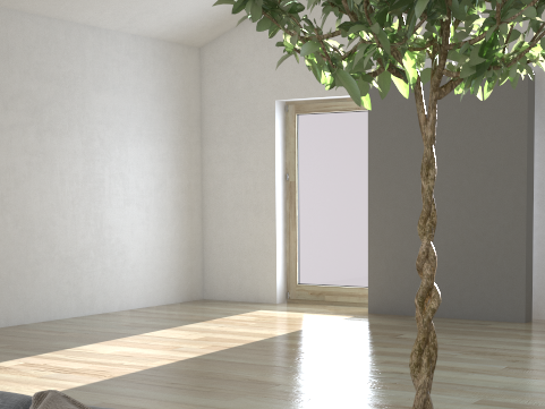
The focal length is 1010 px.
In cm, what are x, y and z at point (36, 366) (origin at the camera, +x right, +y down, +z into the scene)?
(-157, 109, 680)

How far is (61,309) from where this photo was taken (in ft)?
31.2

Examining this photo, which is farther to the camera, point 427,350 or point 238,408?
point 238,408

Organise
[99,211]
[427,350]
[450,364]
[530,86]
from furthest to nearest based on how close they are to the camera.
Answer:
[99,211], [530,86], [450,364], [427,350]

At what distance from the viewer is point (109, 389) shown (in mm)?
5938

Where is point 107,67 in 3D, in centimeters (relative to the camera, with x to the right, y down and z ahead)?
(-160, -132, 1005)

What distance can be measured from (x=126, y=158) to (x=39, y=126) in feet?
3.82

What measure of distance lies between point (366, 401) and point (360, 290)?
4.92 m

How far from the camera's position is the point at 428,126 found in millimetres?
2090

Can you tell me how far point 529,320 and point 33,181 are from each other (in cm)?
465

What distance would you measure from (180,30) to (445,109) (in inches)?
119

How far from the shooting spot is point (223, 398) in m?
5.61

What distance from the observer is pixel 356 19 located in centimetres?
204

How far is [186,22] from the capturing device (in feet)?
34.4

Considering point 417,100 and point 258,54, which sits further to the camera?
point 258,54

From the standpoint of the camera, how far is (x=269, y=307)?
33.9 ft

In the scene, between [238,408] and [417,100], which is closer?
[417,100]

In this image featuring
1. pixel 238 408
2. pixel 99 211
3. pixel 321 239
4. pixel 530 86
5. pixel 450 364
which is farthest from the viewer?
pixel 321 239

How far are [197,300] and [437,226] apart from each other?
10.1 ft

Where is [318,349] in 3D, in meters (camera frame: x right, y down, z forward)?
(0.34, 1.08, 7.40)

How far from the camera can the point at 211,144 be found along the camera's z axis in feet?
36.7

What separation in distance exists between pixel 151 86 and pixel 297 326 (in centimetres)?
327

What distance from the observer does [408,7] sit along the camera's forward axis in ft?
6.15
